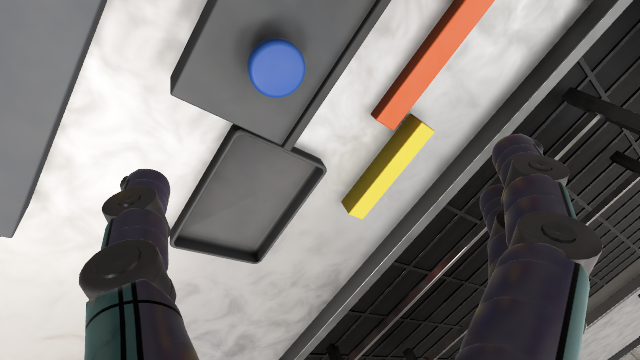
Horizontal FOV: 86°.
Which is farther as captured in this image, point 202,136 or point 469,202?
point 469,202

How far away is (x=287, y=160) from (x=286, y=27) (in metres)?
0.171

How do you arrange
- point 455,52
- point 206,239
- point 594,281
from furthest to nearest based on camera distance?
point 594,281 → point 206,239 → point 455,52

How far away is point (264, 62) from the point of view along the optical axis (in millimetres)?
272

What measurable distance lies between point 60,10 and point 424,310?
2.682 m

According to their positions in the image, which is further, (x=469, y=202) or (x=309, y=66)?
(x=469, y=202)

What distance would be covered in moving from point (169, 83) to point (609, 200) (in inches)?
102.68

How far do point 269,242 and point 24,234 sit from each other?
27.4 cm

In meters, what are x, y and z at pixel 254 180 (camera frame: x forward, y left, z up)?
(0.427, 0.082, -0.001)

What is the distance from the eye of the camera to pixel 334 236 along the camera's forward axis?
1.791ft

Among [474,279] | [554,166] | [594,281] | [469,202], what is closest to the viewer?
[554,166]

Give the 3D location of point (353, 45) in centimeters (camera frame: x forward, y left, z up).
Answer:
(31.4, -3.1, 12.4)

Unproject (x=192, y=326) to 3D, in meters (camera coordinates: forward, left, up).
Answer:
(0.555, 0.208, -0.238)

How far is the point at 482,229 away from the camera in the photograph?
5.821 ft

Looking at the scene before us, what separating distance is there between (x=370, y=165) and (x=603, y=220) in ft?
9.889

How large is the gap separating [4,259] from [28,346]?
0.547 ft

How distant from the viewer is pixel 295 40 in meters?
0.302

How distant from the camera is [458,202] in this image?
1883 millimetres

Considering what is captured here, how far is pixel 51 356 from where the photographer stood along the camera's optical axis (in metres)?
0.489

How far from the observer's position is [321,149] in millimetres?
440

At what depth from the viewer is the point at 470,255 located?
2247 mm

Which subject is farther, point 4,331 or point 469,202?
point 469,202

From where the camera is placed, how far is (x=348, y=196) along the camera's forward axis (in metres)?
0.495
